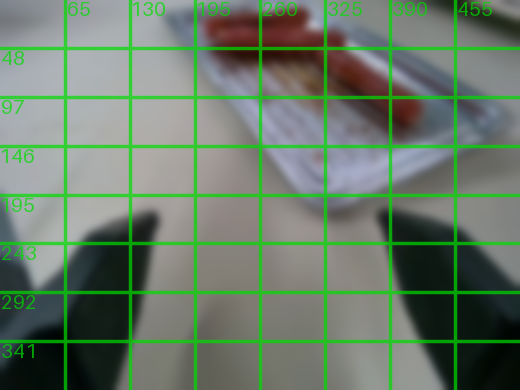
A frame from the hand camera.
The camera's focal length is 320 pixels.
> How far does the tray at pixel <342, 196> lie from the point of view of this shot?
5.5 in
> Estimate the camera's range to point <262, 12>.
9.6 in
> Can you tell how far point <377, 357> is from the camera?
4.1 in
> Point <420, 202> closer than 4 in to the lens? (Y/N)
N
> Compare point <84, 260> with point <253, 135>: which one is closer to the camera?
point <84, 260>
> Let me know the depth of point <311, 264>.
5.0 in
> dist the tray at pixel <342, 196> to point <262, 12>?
6.9 in
